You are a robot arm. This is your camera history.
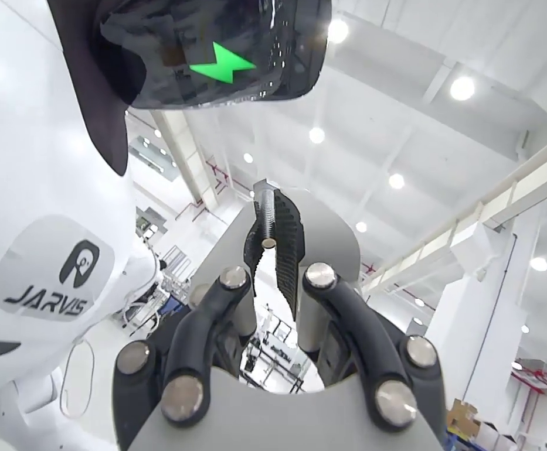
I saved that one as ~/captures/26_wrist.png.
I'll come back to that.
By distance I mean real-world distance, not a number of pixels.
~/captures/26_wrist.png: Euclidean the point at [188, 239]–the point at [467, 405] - 7.15 m
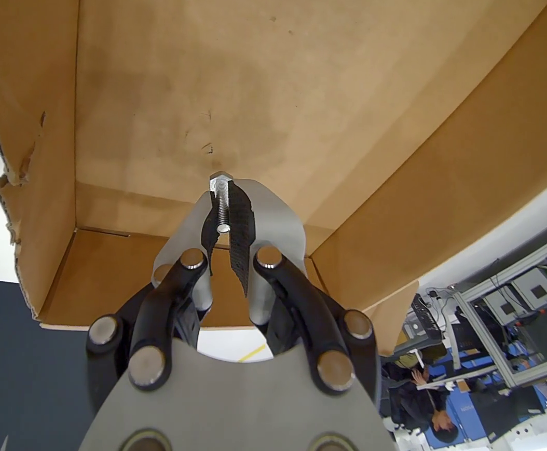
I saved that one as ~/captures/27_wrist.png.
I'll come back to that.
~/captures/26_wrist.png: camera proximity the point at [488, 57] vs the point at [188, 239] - the point at [488, 57]
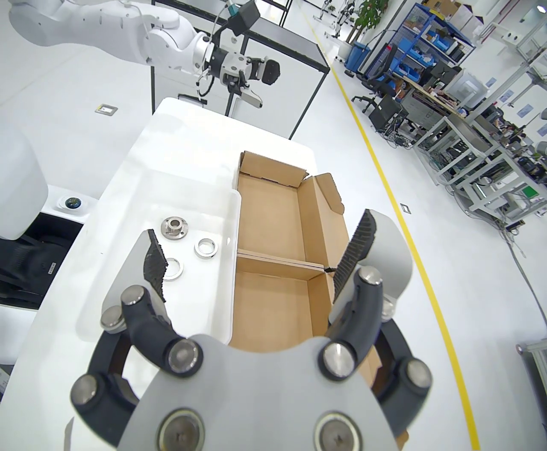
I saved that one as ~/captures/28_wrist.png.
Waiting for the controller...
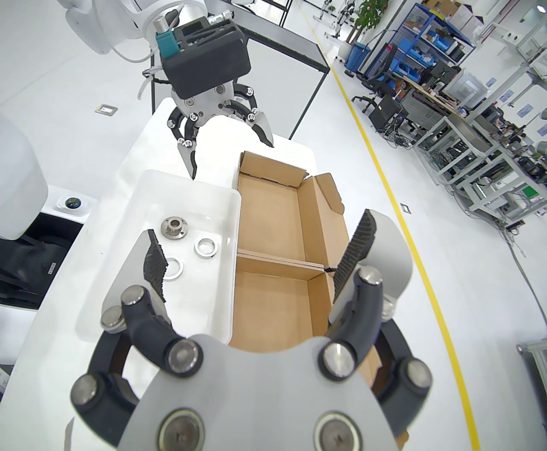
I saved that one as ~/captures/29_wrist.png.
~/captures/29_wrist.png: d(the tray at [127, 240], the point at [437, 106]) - 4.83 m
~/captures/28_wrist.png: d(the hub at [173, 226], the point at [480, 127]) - 4.86 m
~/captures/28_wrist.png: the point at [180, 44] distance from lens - 0.41 m
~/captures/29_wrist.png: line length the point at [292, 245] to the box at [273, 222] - 0.08 m
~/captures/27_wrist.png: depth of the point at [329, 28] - 0.10 m
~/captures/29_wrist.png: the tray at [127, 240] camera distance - 0.40 m
